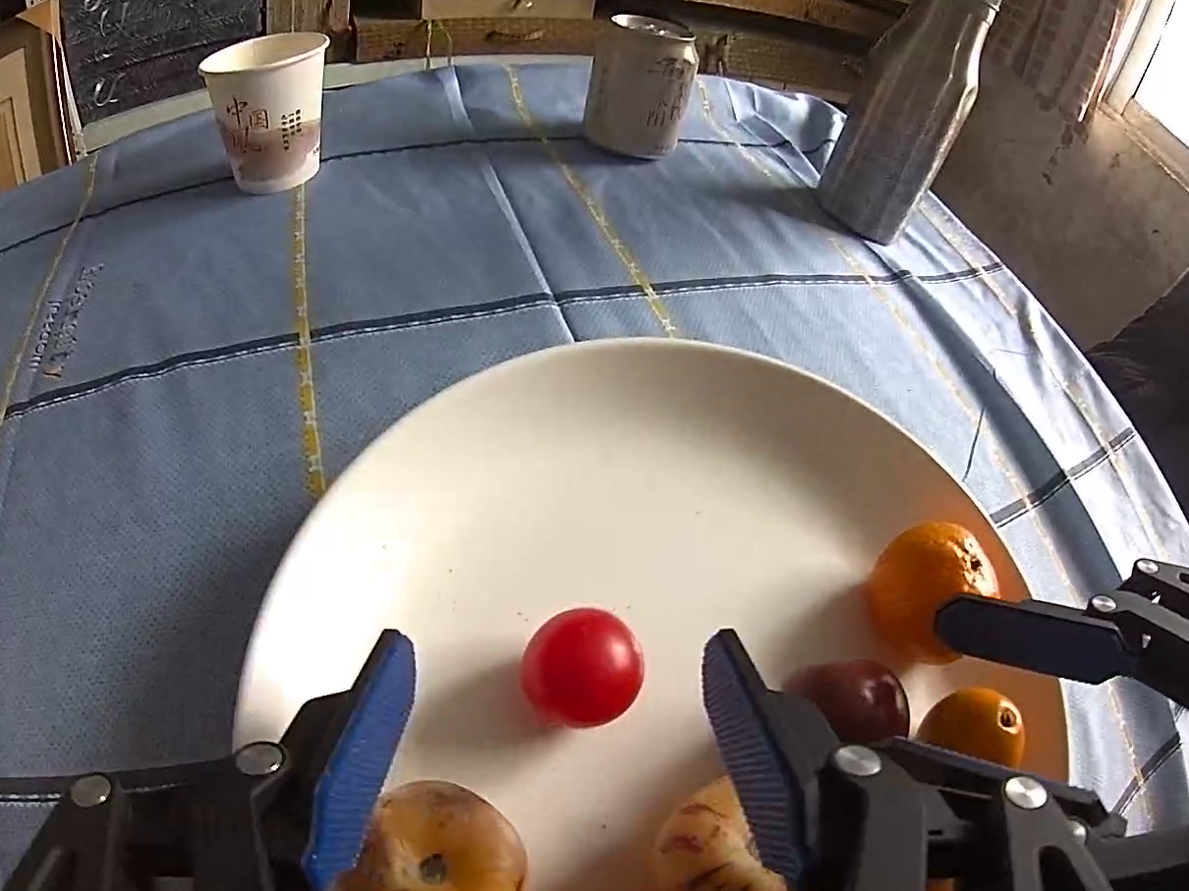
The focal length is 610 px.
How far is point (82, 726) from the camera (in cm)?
13.5
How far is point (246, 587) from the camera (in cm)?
17.1
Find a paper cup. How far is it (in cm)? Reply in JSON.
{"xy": [265, 111], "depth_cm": 24.0}
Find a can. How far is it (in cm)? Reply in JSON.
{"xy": [642, 88], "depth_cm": 30.3}
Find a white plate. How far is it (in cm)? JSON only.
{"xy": [567, 435], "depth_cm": 19.4}
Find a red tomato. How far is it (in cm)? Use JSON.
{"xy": [584, 666], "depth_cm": 13.9}
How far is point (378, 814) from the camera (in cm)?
11.2
